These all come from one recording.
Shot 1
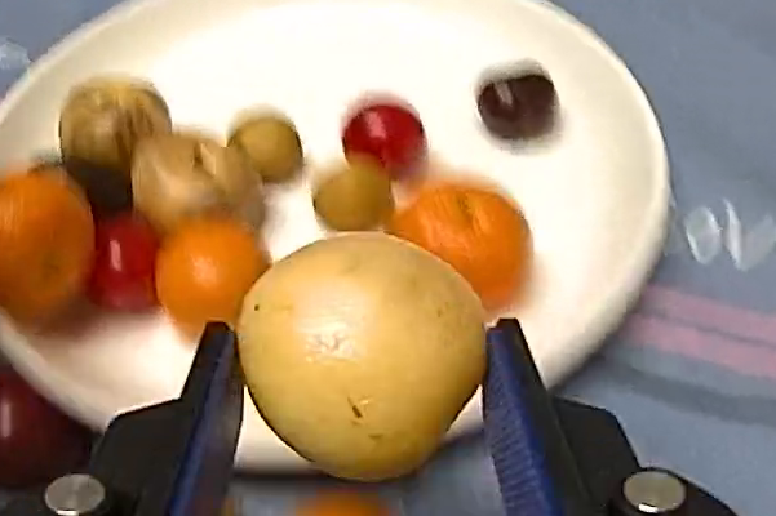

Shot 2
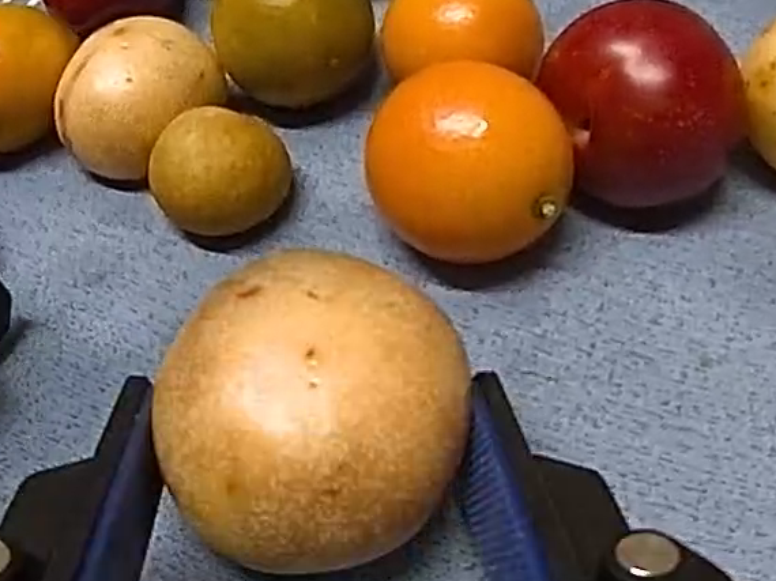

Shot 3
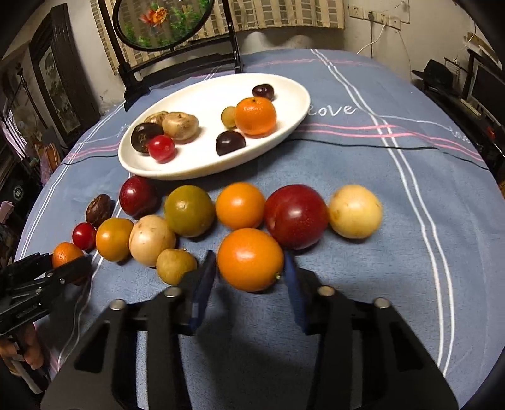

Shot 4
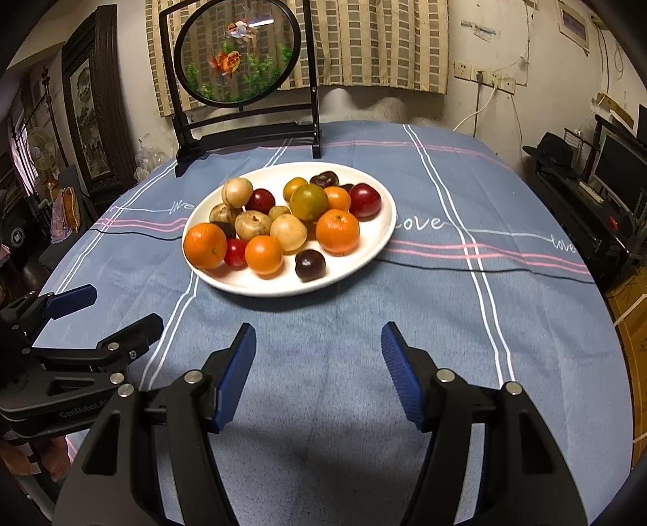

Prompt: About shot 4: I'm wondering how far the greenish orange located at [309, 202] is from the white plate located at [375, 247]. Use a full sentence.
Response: In the real scene, the white plate located at [375, 247] and the greenish orange located at [309, 202] are separated by 8.1 centimeters, point to point.

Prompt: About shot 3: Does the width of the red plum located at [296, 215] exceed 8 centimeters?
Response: Nope.

